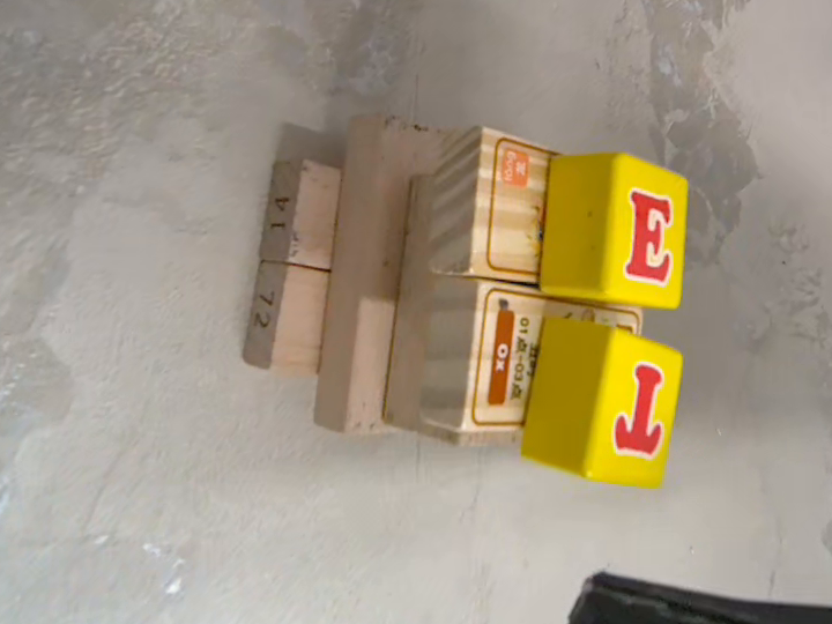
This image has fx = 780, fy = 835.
The width across the block at (x=604, y=376) works out to 33 mm.
In camera coordinates, the block at (x=604, y=376) has a depth of 158 mm.
